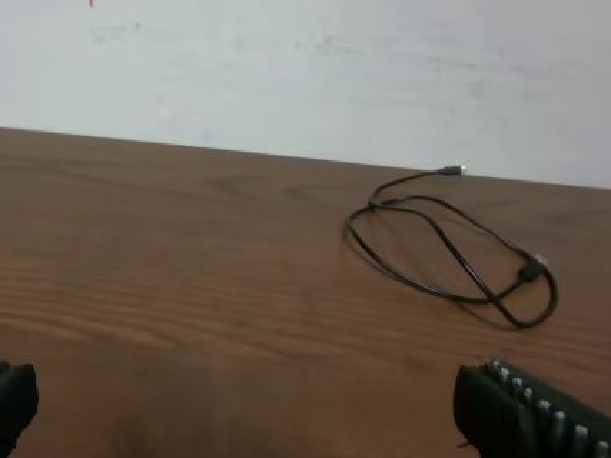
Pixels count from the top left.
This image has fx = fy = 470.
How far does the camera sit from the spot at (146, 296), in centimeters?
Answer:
35.0 centimeters.
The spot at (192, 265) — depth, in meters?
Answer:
0.392 meters.
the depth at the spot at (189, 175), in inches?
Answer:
20.9 inches.
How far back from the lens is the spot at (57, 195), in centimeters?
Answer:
45.1 centimeters.
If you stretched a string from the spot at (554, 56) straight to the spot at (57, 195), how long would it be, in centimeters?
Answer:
58.7 centimeters.
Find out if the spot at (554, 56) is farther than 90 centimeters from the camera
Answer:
No.
